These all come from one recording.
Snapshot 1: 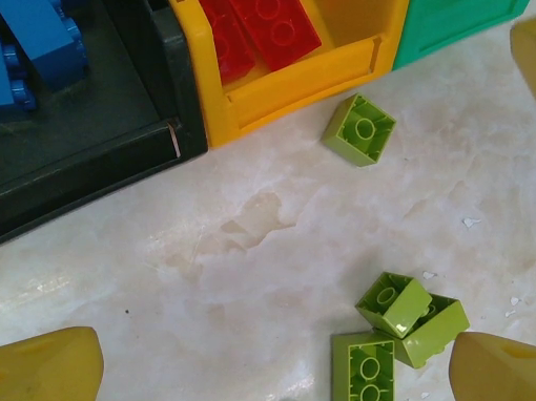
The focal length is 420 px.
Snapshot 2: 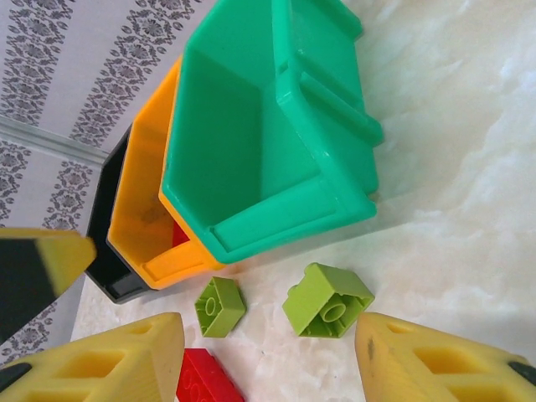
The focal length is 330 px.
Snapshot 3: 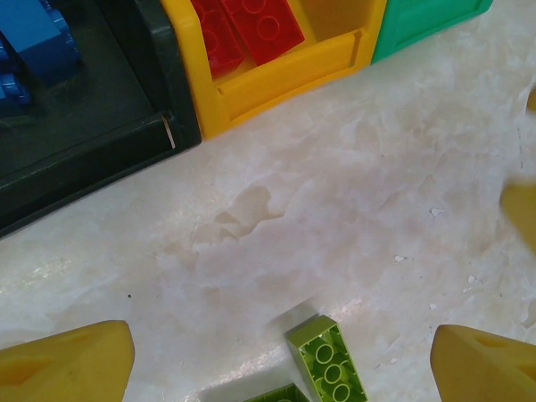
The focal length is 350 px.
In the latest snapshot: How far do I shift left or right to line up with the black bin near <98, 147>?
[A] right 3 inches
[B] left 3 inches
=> B
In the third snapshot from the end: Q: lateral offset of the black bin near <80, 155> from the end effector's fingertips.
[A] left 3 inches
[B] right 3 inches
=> A
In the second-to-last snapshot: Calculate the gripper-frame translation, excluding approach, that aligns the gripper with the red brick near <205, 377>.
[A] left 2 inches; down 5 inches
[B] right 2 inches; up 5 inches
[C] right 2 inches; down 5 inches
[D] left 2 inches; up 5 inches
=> A
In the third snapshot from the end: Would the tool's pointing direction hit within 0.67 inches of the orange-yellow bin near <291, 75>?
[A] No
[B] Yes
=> A
